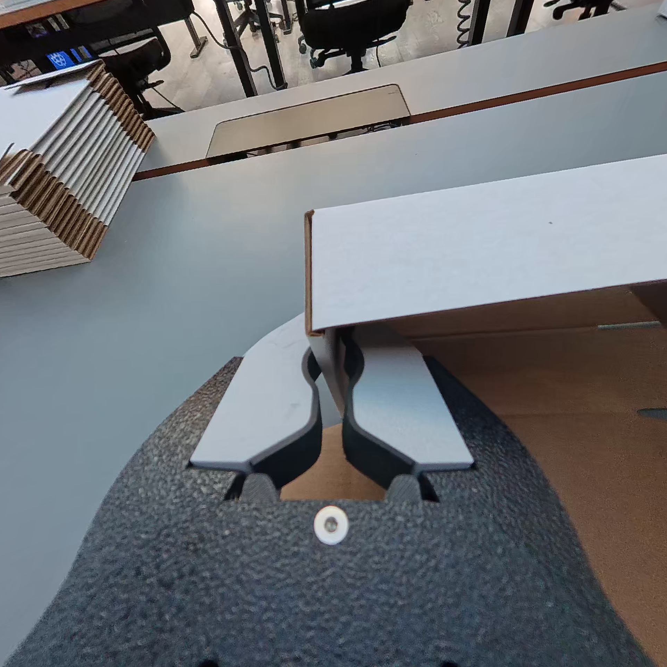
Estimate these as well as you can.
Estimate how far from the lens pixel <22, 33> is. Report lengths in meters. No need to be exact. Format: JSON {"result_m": 1.22}
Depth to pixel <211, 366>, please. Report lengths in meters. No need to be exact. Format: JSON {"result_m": 0.20}
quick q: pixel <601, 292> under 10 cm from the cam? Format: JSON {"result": false}
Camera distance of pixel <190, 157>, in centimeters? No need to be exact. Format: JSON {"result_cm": 36}
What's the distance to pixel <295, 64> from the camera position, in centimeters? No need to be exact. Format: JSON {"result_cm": 246}
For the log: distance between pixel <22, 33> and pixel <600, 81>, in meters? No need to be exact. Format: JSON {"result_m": 2.16}
